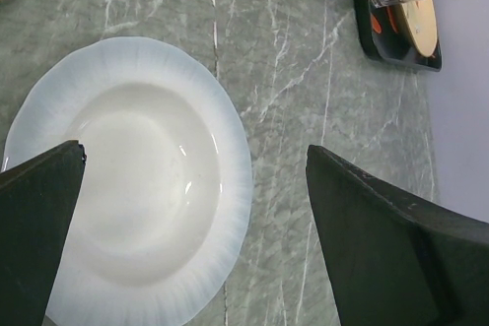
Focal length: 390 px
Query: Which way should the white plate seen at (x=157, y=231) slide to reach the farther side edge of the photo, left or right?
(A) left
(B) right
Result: B
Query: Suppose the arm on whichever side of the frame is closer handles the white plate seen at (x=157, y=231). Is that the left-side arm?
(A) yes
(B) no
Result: A
